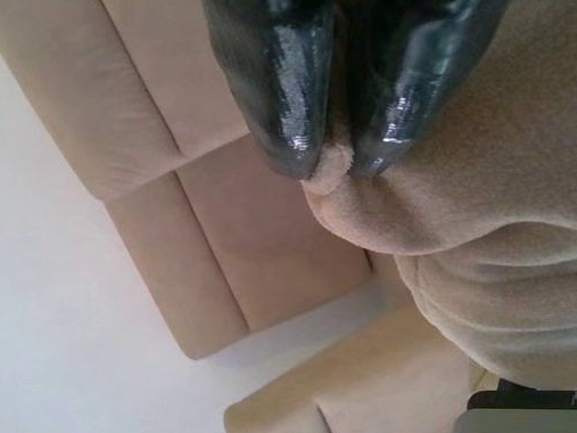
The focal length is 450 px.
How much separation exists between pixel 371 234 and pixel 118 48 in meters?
0.86

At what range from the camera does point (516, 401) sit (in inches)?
6.21

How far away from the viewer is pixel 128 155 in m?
0.88

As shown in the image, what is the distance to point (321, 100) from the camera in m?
0.07

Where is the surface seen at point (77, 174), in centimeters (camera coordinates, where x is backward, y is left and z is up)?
(-89.0, 41.4, 8.2)

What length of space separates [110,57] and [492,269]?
0.87 metres

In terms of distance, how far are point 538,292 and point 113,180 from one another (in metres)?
0.87

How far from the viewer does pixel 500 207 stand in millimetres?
97

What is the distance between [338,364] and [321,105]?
1.00 meters

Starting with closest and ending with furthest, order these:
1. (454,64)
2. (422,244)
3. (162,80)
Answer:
(454,64), (422,244), (162,80)

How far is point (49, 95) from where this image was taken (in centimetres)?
85.0

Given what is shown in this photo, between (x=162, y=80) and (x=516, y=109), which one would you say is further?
(x=162, y=80)

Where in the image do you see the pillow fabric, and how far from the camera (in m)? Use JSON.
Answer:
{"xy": [469, 193], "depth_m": 0.098}

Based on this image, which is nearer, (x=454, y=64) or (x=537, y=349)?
(x=454, y=64)

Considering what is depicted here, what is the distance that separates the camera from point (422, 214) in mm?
107

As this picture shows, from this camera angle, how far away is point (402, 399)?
37.68 inches

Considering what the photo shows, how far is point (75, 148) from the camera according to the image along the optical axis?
0.87 m

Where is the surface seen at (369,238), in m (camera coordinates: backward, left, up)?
(-0.110, -0.019, -0.005)
